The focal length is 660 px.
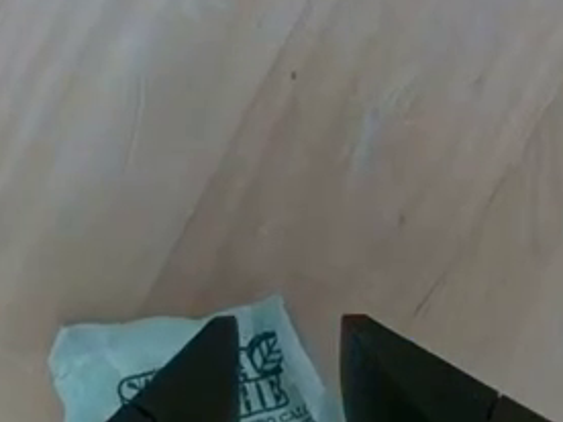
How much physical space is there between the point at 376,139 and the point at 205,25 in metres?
0.036

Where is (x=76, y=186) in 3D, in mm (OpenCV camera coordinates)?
(-36, -4, 114)

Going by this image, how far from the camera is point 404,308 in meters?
0.123

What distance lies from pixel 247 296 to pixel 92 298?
2.8cm

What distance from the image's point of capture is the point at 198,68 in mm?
114

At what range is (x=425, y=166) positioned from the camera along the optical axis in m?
0.120

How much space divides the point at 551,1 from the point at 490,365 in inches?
2.61

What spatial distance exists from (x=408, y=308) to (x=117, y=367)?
0.177 feet

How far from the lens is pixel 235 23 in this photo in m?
0.113

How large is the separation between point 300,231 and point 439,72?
0.037 metres

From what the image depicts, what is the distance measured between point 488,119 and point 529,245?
0.024 meters

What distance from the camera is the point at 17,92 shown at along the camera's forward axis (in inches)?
4.35

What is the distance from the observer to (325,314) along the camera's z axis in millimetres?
122

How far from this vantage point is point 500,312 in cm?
12.5

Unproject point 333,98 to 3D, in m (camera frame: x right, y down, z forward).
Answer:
(0.009, -0.020, 0.117)

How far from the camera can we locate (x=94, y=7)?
11.0 cm

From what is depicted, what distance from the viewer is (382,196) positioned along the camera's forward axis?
0.120 meters

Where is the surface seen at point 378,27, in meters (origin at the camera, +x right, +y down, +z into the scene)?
(0.016, -0.032, 0.116)
